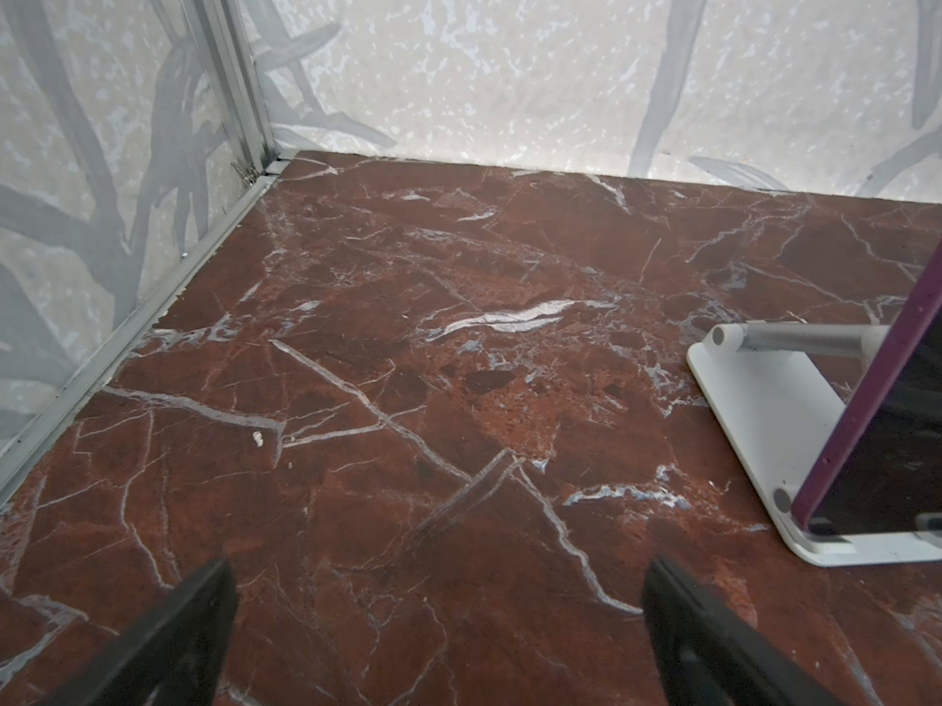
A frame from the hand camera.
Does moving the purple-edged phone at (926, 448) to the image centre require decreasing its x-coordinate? yes
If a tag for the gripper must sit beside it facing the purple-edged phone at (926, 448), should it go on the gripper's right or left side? right
